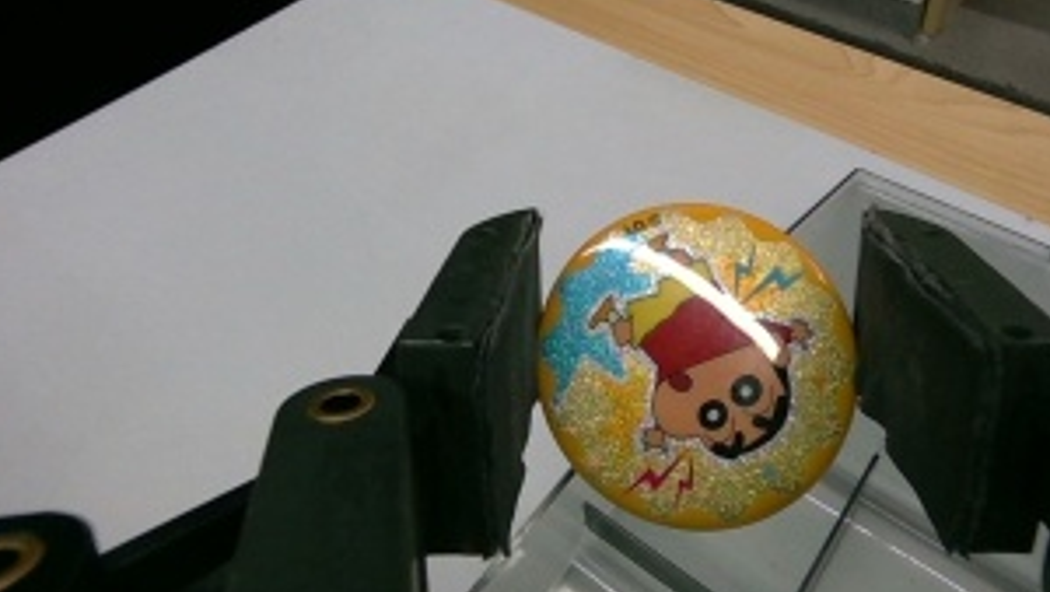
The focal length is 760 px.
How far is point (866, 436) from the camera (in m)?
0.221
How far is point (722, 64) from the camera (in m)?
0.422
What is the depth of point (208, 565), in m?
0.062
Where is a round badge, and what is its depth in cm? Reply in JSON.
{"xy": [694, 334], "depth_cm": 8.8}
